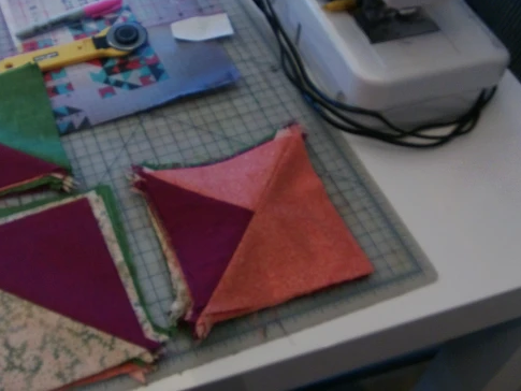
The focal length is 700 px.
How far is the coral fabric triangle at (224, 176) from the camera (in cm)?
69.7
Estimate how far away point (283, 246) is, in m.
0.640
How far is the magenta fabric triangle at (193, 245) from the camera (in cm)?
64.9
